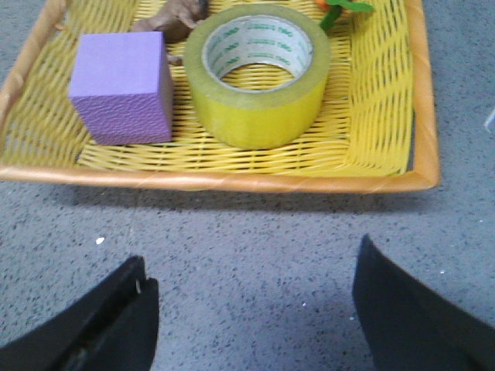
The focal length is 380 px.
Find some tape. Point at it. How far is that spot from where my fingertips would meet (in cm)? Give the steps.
Where the fingertips would meet: at (254, 280), depth ≈ 11.7 cm
Tape: at (268, 34), depth ≈ 31.9 cm
Forward = object depth − fingertip depth = 31.9 − 11.7 = 20.2 cm
Right of the fingertips ≈ 1.7 cm
Down from the fingertips ≈ -15.0 cm
Total distance = √(forward² + right² + down²) = √(20.2² + 1.7² + (-15.0)²) = 25.2 cm
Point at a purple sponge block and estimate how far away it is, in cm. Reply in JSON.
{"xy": [121, 90], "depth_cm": 25.8}
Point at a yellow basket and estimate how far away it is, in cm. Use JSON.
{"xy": [354, 150], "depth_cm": 29.2}
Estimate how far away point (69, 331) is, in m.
0.075
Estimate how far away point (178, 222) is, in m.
0.285
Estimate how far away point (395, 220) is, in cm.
27.6
